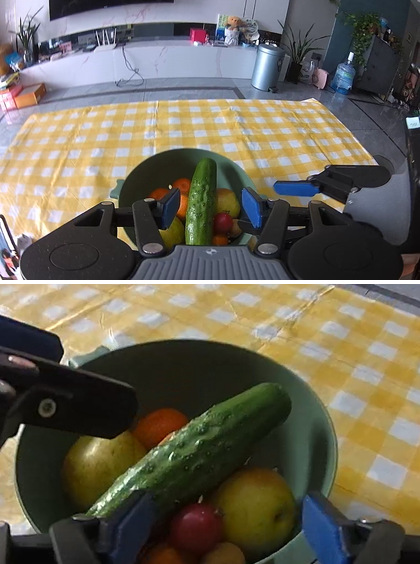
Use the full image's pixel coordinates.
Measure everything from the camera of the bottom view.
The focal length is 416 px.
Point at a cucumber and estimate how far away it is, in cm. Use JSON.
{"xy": [202, 451], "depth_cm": 22.8}
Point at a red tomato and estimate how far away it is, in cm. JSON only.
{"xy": [196, 527], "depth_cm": 21.3}
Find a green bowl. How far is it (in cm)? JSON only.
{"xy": [179, 372], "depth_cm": 32.2}
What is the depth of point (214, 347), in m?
0.31
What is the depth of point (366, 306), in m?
0.53
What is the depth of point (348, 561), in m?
0.09
